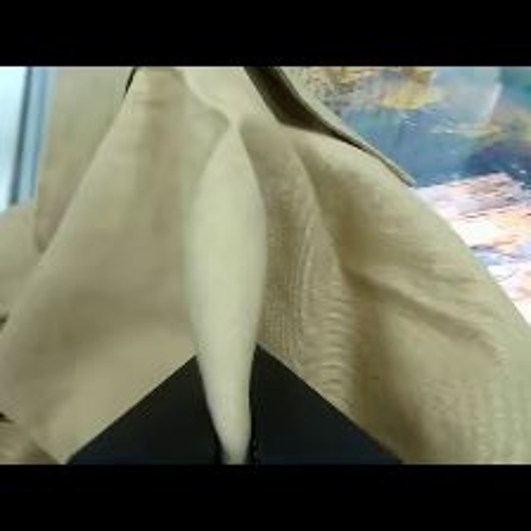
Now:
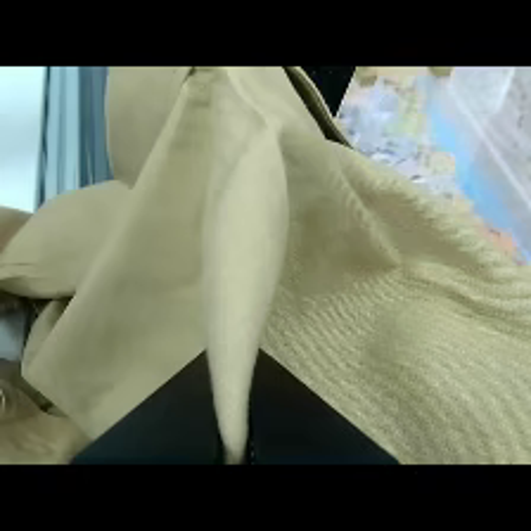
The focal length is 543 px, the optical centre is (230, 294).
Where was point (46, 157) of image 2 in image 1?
[20, 161]
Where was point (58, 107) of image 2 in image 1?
[35, 113]
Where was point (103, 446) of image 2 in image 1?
on the gripper
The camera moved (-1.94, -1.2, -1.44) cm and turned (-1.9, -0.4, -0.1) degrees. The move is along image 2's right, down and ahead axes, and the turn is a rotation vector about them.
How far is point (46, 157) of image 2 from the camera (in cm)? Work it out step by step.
In image 1: (20, 161)
Lens distortion: small
Without the rotation = (20, 161) rotated by (1.9, 0.4, 0.1) degrees = (23, 142)
Parallax in x = 23 - 46 = -23 px
Pixels from centre = 23 - 230 = -207 px
Depth = (focal length · move right - pixels from centre · move ahead) / parallax = (543 · (-1.94) - (-207) · (-1.44)) / (-23) = (-1053.42 - 298.08) / (-23) = -1351.5 / (-23) = 58.8 cm
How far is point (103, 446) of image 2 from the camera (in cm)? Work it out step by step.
In image 1: it moves with the camera, so can't triangulate
Estimated depth ≈ 14.1 cm
